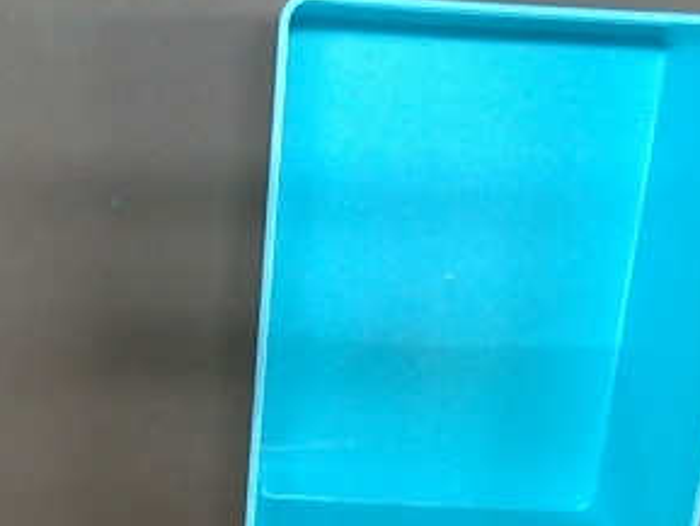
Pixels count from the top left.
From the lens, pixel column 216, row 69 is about 52.5 cm away.
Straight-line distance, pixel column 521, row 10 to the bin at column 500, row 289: 19.9 cm.
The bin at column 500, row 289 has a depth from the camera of 58.4 cm.
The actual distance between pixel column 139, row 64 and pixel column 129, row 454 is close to 24.0 cm.
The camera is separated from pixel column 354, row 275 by 56.8 cm.
